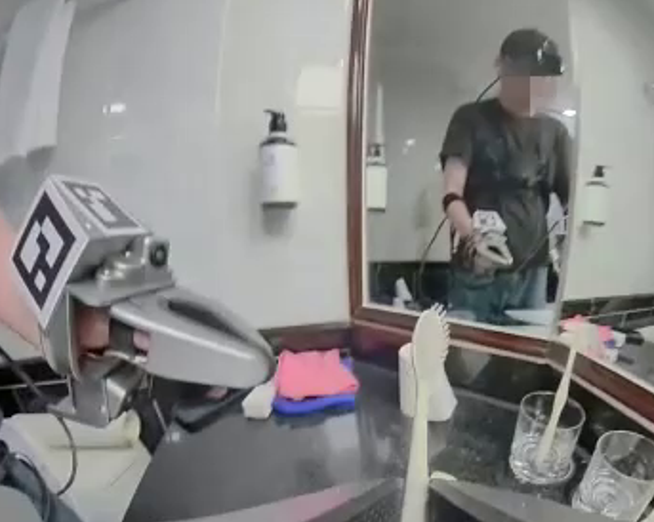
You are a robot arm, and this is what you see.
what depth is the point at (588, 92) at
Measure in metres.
0.566 metres
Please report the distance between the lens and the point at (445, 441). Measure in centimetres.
31.9 centimetres
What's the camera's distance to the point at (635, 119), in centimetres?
57.3 centimetres
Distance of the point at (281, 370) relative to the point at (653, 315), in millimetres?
1413 millimetres
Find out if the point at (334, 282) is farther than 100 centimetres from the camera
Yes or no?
no
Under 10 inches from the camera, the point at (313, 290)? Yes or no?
no
